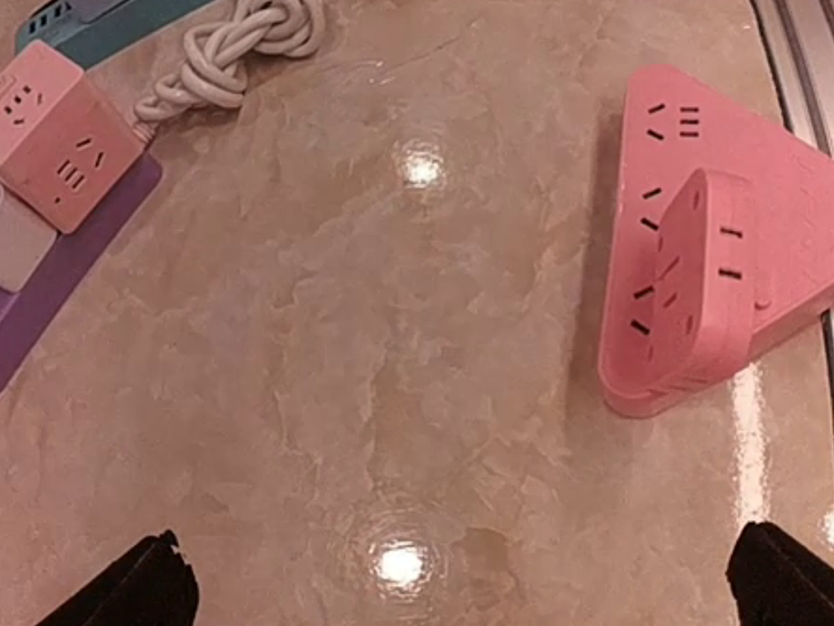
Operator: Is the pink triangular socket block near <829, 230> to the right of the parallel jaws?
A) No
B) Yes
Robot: B)
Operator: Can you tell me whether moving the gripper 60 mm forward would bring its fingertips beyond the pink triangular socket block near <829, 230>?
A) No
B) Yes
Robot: A)
